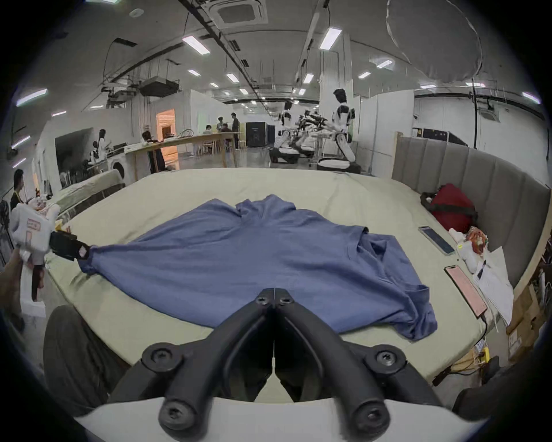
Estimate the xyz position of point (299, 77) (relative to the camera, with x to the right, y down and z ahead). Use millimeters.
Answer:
(1156, -7007, 5901)

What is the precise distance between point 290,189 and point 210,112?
8.622 m

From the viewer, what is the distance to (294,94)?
21.639ft

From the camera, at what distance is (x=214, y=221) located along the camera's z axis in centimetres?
38.2

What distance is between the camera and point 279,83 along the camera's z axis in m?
6.284

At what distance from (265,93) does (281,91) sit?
0.784 meters

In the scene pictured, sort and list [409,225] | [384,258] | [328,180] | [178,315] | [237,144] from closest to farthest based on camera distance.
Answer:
[178,315] < [384,258] < [409,225] < [328,180] < [237,144]

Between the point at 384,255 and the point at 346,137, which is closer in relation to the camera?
the point at 384,255

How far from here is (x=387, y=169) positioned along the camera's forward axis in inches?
95.31

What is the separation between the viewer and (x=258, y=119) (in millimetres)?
7034

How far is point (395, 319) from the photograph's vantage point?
0.550 feet

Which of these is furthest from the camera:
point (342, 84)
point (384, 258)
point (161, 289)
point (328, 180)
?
point (342, 84)

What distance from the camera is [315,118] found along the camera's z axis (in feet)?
6.635

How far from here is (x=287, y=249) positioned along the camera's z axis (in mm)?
304

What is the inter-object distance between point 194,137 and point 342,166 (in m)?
2.100

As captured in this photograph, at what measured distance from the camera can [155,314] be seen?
0.174 metres

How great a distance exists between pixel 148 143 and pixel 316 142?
4026 mm

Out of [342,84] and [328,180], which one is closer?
[328,180]

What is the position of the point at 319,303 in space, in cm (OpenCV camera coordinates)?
(6.1, 11.6, 20.7)

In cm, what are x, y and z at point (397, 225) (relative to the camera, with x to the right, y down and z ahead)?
(37.9, 1.3, 42.0)

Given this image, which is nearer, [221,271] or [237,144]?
[221,271]

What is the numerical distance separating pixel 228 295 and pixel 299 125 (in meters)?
3.949

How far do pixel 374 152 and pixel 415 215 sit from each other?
9.937 feet
